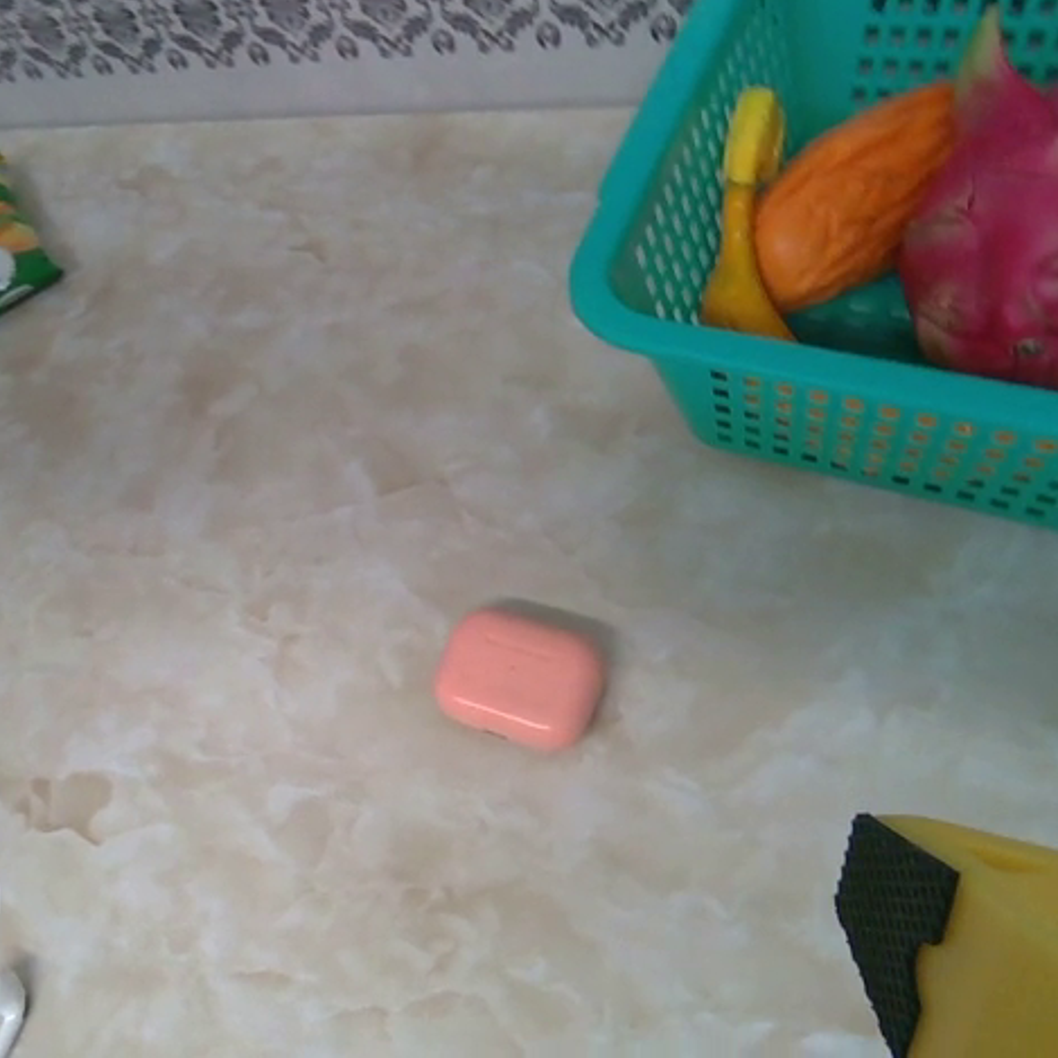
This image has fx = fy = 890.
If a crop box centered on the pink dragon fruit at (1045, 222) were slid until it was centered on the orange fruit at (853, 192), would it slide right or left? Answer in JSON.
=> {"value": "left"}
Taking horizontal pixel position as a number rising toward the right, does the pink dragon fruit at (1045, 222) score higher than the orange fruit at (853, 192)? Answer in JSON.
=> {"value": "yes"}
